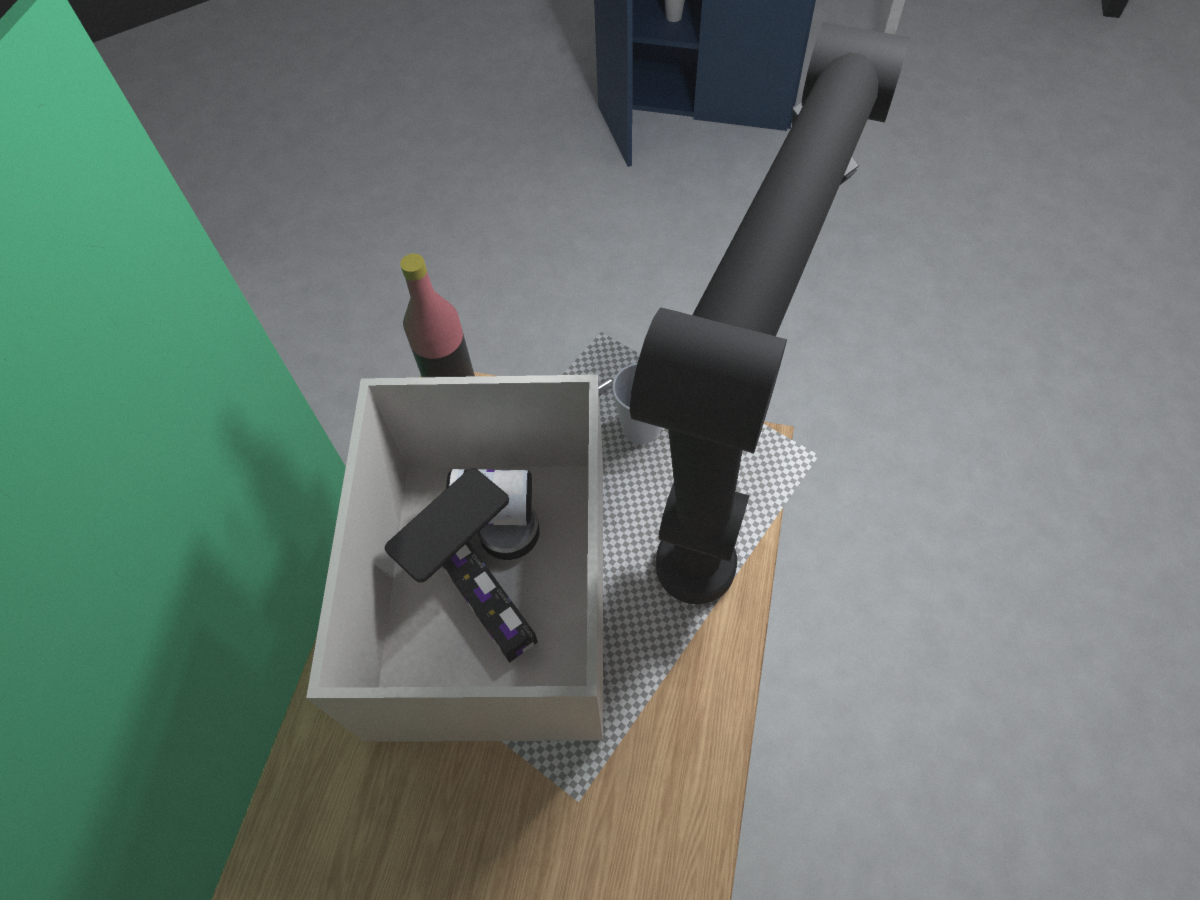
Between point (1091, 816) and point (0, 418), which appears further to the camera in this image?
point (1091, 816)

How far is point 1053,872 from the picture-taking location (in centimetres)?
159.0

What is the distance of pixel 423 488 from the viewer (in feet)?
4.085

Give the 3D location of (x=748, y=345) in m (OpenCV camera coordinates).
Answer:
(0.099, -0.069, 0.567)

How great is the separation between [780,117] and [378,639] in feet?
6.893

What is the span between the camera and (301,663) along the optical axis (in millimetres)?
1767

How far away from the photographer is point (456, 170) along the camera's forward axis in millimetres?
2574

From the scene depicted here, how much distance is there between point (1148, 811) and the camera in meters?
1.637

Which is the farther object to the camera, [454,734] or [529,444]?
[529,444]

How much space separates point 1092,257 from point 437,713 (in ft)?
7.269

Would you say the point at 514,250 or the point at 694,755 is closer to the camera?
the point at 694,755

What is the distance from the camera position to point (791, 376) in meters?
2.163

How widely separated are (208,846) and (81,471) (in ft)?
2.722

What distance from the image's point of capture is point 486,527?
3.846 ft

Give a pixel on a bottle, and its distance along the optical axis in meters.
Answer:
(433, 326), 1.136 meters

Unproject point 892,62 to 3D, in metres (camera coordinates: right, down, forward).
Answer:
(0.292, -0.387, 0.854)

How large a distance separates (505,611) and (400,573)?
174 millimetres

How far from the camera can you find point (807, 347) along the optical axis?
220.7 centimetres
